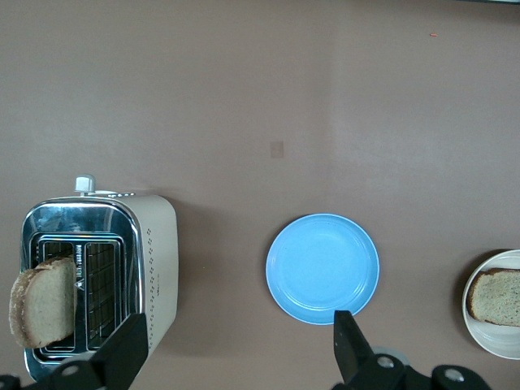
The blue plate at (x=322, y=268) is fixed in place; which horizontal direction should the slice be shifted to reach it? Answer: right
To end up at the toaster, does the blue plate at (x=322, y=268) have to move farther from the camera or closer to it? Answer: closer
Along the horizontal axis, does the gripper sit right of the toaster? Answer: yes
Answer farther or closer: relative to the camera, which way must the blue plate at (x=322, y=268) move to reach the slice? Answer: closer
